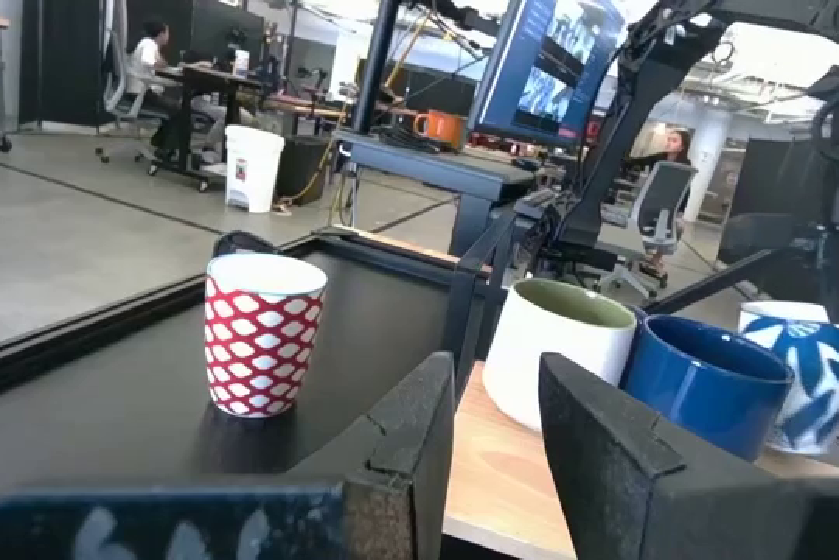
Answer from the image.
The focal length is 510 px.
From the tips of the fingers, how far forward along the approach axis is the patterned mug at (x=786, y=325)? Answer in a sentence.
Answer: Along the tool axis, the patterned mug at (x=786, y=325) sits beyond the tool tip by 0.252 m.
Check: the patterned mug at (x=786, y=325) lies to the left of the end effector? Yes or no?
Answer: no
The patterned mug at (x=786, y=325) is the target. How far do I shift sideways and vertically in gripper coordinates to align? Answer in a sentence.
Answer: To line the gripper up with the patterned mug at (x=786, y=325) in its own frame, it should move 0.245 m right and 0.105 m down.
